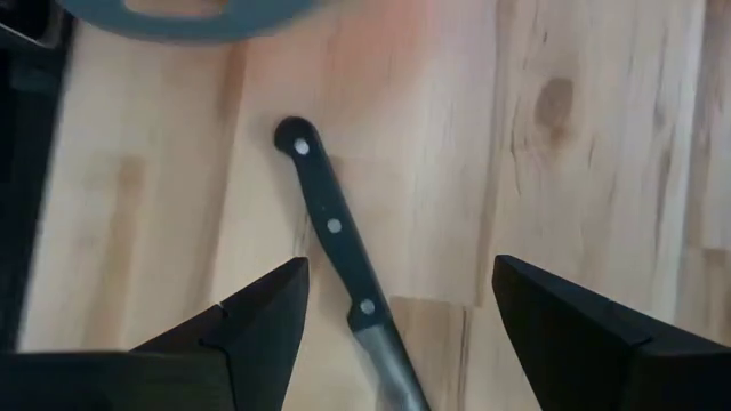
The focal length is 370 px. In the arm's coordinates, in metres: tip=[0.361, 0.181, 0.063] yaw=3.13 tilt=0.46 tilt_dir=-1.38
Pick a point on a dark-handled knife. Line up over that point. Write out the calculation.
Dark-handled knife: pixel (337, 233)
Spot straight below the gripper: (411, 258)
Gap right in the image ≈ -0.035 m
Gap up in the image ≈ 0.012 m
Image right, in the arm's axes = (cos(yaw), sin(yaw)) = (cos(3.13), sin(3.13)) = (-1.000, 0.012)
Image up, in the arm's axes = (-sin(yaw), cos(yaw)) = (-0.012, -1.000)
Move = gap right × image right + gap up × image up = -0.035 × (-1.000, 0.012) + 0.012 × (-0.012, -1.000) = (0.035, -0.012) m
Target = tip + move = (0.361, 0.181) + (0.035, -0.012) = (0.396, 0.169) m
Distance to move = √(0.035² + (-0.012)²) = 0.037 m
Lined up before the move (within 0.02 m)? 0.037 ≥ 0.02, so no
